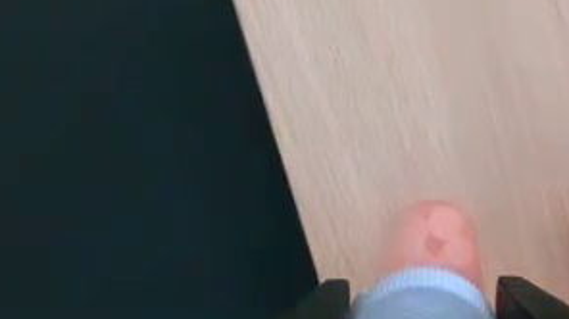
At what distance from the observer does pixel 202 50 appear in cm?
30.2

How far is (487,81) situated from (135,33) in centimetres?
18.5

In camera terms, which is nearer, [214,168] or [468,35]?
[468,35]

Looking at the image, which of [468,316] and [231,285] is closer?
[468,316]

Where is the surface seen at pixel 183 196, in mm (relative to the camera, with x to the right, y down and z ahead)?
(-45, 18, 293)

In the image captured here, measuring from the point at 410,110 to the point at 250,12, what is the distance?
53mm

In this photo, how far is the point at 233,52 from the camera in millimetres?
301

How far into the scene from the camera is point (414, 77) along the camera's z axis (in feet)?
0.578

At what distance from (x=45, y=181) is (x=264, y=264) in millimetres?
107

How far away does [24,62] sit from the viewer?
307 mm

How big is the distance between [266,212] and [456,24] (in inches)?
5.51

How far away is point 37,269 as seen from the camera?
294 mm

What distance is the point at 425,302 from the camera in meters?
0.095

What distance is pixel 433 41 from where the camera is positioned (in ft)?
0.581

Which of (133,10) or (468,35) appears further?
(133,10)

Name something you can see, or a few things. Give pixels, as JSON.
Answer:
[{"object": "pink bottle", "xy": [427, 262]}]

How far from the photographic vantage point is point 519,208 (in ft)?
0.559

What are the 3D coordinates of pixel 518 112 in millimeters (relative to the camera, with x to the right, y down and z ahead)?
(67, -14, 174)
